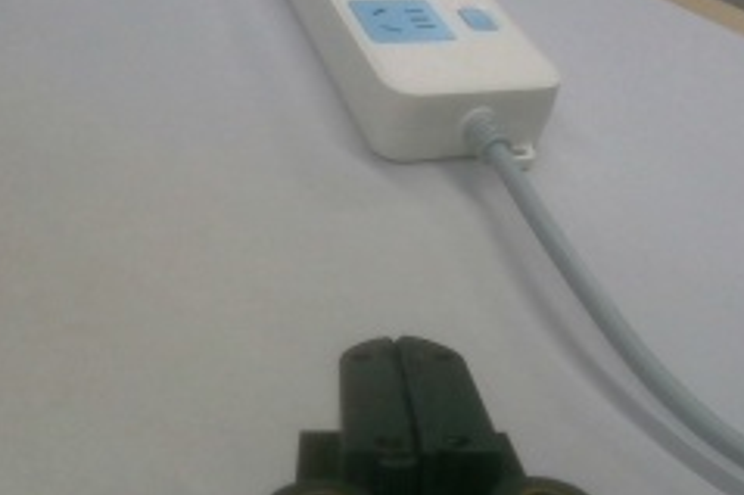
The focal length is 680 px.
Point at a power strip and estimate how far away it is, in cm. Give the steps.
Location: (431, 57)
Edge pixels: (328, 68), (555, 68)
Size in pixels = 555 - 328 = 227 px
True size: about 8.7 cm
Depth = focal length * true size / size in pixels = 680 * 8.7 / 227 = 26.1 cm
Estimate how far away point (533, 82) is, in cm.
24.1
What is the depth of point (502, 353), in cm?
19.9
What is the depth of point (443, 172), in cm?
25.0
